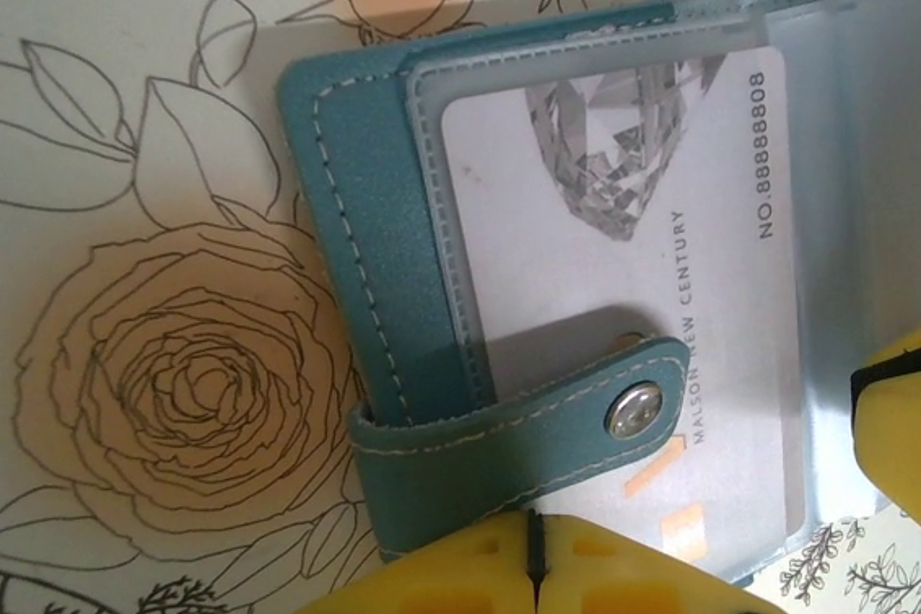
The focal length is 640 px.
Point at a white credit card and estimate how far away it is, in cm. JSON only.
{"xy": [624, 202], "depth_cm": 8.9}
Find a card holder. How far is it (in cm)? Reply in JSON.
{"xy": [910, 56], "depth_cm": 11.5}
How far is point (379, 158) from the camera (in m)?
0.074
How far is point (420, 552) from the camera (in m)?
0.078
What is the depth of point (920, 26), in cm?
11.5
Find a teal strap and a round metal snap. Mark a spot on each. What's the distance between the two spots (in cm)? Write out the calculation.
Teal strap: at (440, 476), depth ~ 8.0 cm
Round metal snap: at (638, 406), depth ~ 9.2 cm
Difference in the image plane ~ 2.8 cm
Depth difference = 9.2 - 8.0 = 1.2 cm
Distance = sqrt(difference in the image plane**2 + depth difference**2) = sqrt(2.8**2 + 1.2**2) = 3.0 cm
